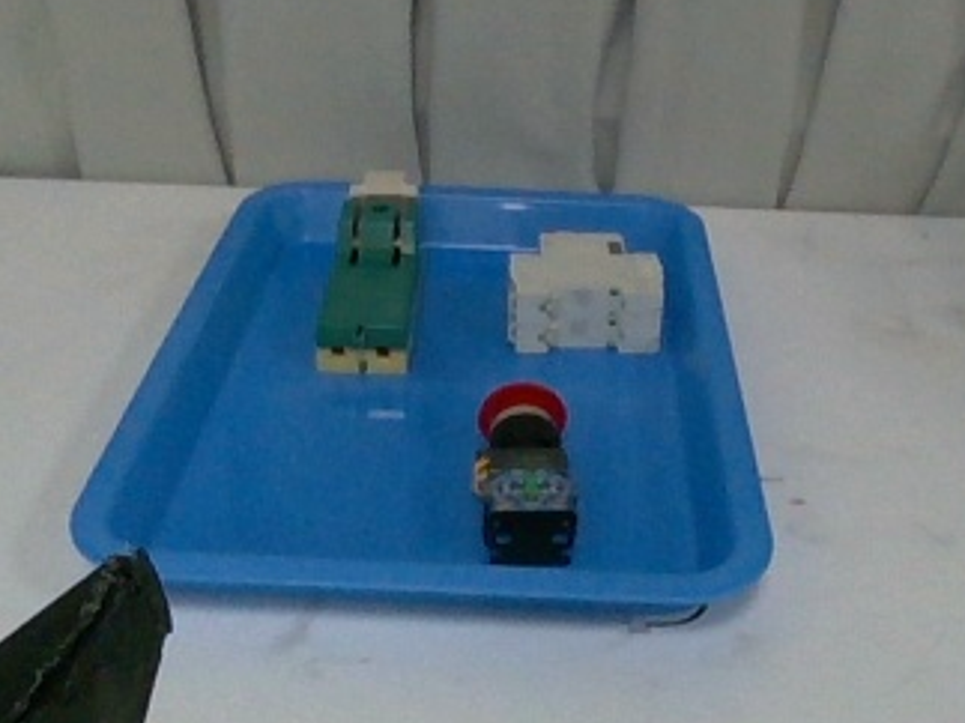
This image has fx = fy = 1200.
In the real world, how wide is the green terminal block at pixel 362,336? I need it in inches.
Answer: ~1.7 in
